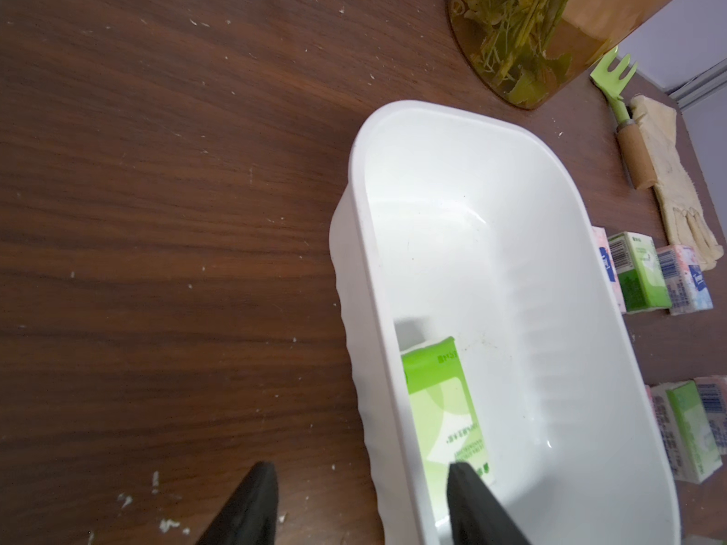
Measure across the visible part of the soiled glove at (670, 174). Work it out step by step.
Actual size ≈ 24.8 cm
Edge pixels: (644, 96), (704, 270)
Size in the image = √((704 - 644)² + (270 - 96)²) = 184 px
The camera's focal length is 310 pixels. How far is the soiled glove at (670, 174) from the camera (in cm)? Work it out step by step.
Depth = focal length · actual size / size in the image = 310 · 24.8 / 184 = 41.8 cm
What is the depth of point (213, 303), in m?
0.149
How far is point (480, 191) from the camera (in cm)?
21.7
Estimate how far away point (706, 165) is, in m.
0.574
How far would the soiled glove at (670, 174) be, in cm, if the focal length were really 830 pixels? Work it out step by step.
Depth = focal length · actual size / size in the image = 830 · 24.8 / 184 = 111.9 cm
